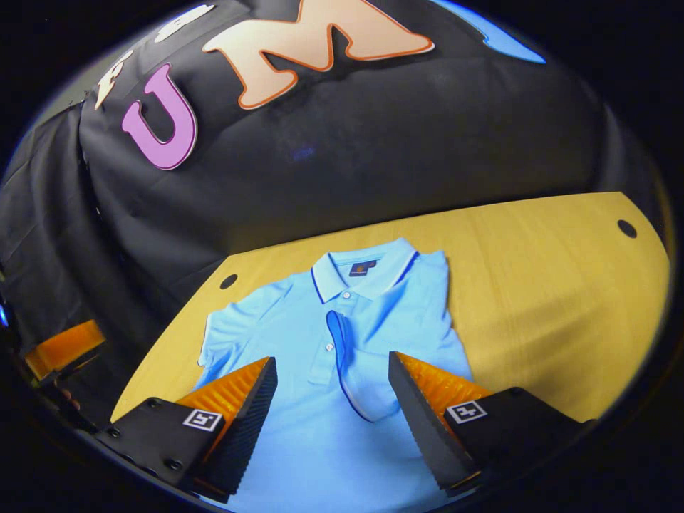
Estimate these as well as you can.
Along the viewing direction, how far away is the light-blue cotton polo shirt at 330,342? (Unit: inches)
10
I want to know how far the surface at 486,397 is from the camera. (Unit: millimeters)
67
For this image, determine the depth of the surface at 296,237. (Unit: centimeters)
51
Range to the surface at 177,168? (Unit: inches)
16
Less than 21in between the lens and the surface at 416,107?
yes
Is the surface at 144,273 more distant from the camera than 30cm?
yes
